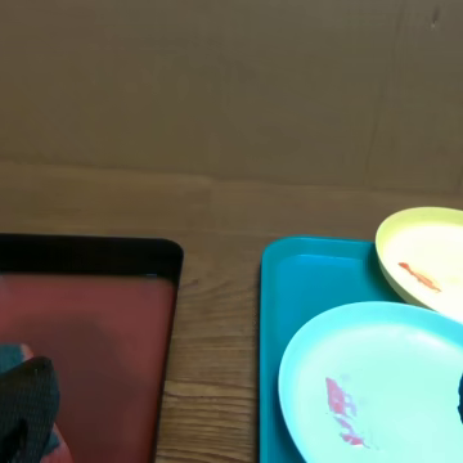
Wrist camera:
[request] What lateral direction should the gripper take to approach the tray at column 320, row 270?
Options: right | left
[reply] right
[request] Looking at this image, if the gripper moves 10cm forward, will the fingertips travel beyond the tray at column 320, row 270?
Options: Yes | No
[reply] No
